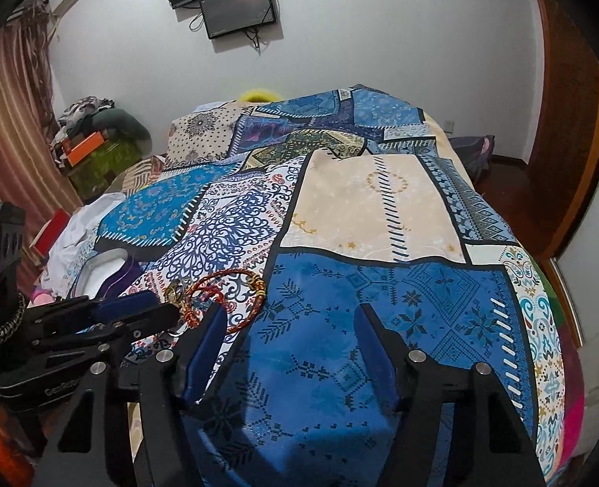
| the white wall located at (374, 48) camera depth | 99.5 centimeters. |
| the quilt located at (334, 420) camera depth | 9.1 centimeters. |
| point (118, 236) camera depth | 30.7 centimeters. |
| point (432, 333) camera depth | 13.0 centimeters. |
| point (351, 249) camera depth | 19.6 centimeters. |
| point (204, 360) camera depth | 7.8 centimeters. |
